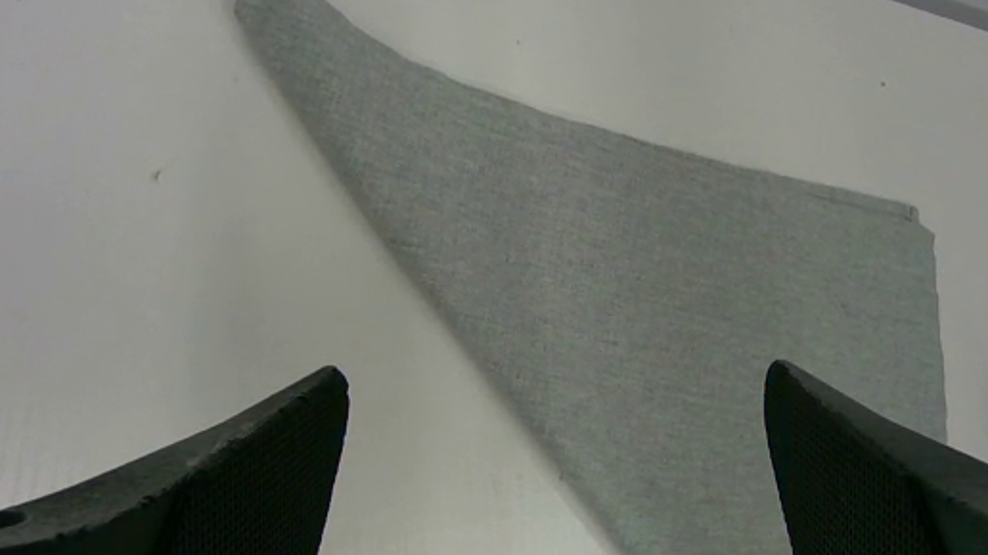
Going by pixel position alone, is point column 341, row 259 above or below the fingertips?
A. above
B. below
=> A.
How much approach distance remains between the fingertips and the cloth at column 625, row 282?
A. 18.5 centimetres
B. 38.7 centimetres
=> A.
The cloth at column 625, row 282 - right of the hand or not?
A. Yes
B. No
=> A.
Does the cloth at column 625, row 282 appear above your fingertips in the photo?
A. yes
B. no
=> A.
